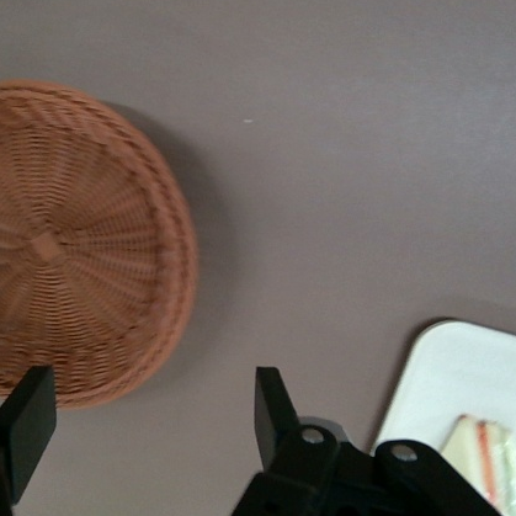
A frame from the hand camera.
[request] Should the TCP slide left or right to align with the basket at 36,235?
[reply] left
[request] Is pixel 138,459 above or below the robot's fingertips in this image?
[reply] below
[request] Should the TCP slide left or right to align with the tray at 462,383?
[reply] right
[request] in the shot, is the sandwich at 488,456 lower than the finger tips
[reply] yes
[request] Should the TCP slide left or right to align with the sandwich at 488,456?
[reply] right
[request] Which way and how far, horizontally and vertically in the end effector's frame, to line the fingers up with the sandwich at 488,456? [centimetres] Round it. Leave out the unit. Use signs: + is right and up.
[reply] 28, -19
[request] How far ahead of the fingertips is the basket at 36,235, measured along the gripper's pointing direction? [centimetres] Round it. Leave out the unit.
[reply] 29
